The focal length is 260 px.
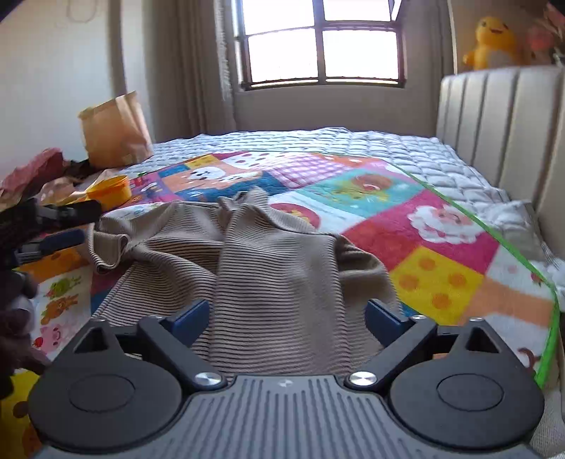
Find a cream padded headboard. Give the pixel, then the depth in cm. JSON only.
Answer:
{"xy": [494, 124], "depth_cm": 46.5}

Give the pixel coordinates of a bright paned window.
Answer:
(321,42)

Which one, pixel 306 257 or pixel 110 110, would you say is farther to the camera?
pixel 110 110

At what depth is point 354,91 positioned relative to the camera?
1702mm

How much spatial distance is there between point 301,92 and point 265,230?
6.265ft

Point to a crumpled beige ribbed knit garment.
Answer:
[268, 268]

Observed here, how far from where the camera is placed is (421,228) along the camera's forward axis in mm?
326

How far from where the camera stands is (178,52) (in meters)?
1.734

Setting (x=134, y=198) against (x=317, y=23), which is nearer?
(x=134, y=198)

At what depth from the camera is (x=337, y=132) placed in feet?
3.493

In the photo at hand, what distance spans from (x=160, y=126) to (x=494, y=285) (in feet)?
7.460

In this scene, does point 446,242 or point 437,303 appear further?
point 446,242

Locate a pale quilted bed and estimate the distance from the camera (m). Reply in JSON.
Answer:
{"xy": [353, 141], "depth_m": 0.889}

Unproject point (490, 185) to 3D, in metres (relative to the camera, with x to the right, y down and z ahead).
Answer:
(0.522, -0.139, 0.509)

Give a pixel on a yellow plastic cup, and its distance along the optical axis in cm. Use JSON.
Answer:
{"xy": [111, 192], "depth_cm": 51.7}

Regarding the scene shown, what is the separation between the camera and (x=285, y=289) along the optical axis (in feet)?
0.729

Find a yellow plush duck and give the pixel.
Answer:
(493, 42)

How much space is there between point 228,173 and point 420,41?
5.926 feet

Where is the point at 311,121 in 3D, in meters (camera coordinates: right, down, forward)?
(0.206, -0.917, 1.903)

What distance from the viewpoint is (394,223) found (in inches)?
13.54

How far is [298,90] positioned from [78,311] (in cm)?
204.0

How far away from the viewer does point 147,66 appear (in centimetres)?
151.7

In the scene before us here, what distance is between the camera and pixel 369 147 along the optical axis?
802 millimetres
